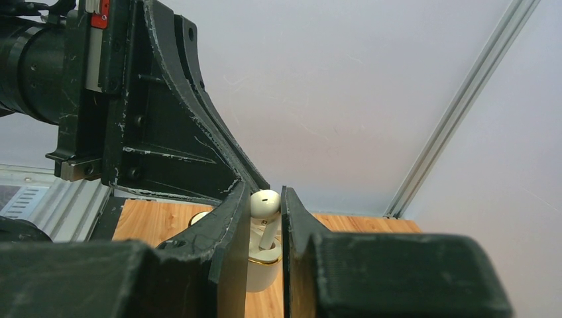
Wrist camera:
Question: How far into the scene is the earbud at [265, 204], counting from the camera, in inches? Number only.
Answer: 5.5

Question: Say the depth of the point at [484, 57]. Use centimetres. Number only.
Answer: 61.3

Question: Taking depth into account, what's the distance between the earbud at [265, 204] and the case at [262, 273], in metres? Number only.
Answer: 0.047

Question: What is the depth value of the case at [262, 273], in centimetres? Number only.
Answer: 15.9

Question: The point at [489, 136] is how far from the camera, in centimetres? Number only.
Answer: 60.7

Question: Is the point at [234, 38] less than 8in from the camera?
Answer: no

